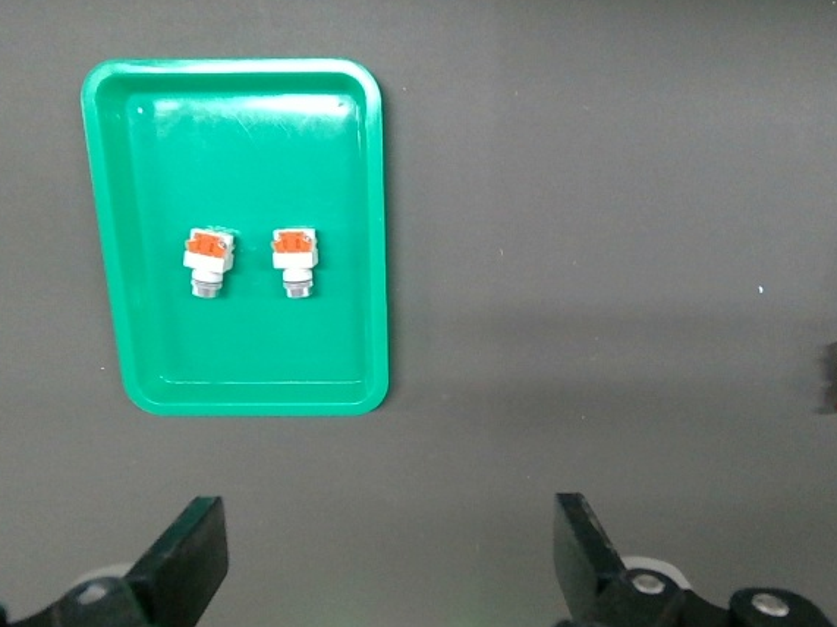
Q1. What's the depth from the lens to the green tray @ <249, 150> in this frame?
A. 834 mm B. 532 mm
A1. B

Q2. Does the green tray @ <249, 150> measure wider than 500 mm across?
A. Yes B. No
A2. B

